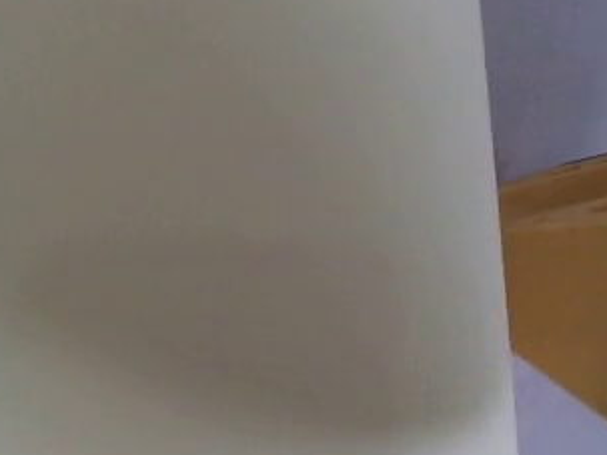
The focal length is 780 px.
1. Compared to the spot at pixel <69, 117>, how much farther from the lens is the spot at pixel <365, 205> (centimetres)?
4.3
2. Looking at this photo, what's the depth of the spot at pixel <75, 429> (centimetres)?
11.0
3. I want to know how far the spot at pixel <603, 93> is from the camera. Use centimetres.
23.2
